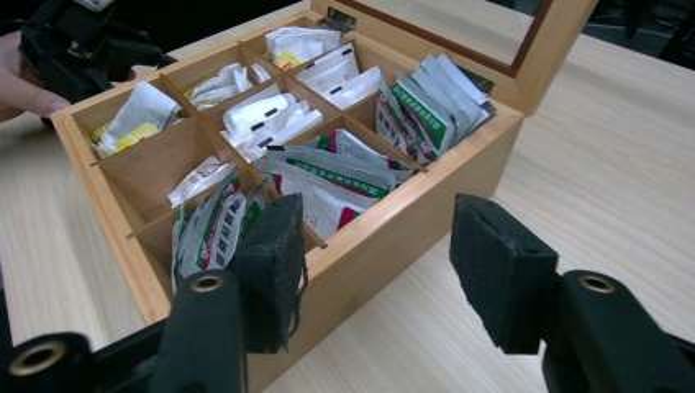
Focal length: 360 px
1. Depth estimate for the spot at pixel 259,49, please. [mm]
about 315 mm
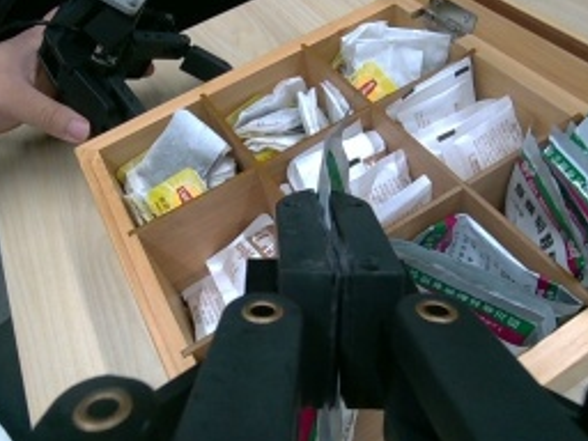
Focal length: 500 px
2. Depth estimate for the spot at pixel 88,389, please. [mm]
about 58 mm
